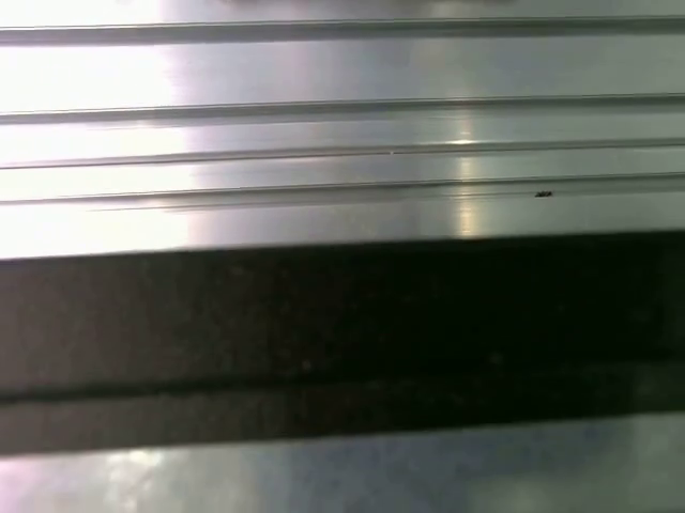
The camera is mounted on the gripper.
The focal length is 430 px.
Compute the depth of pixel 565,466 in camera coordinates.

17.9 cm

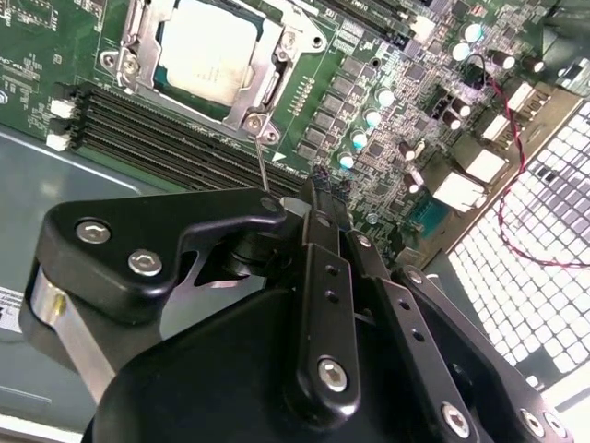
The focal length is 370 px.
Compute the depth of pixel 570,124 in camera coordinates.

16.5 cm

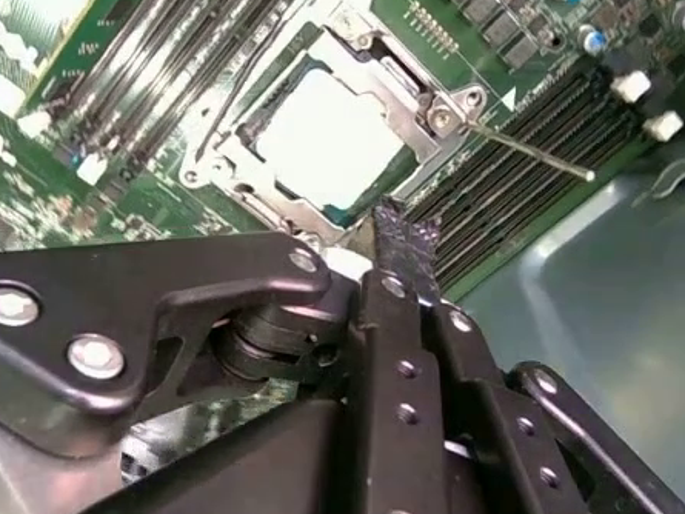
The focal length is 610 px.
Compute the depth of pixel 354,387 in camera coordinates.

8.7 cm

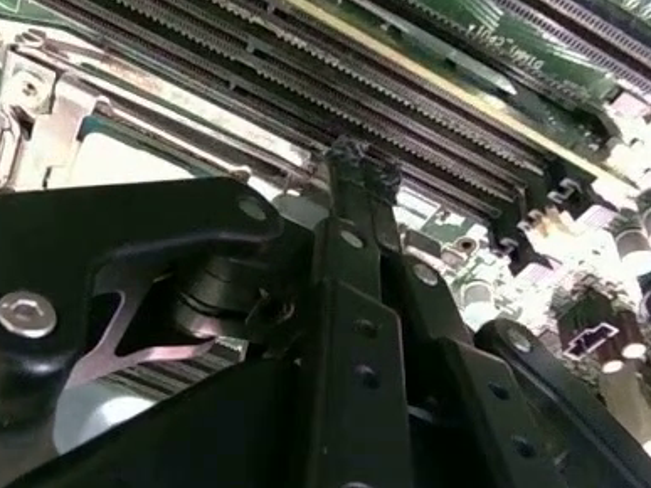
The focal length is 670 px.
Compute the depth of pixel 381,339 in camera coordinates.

9.1 cm

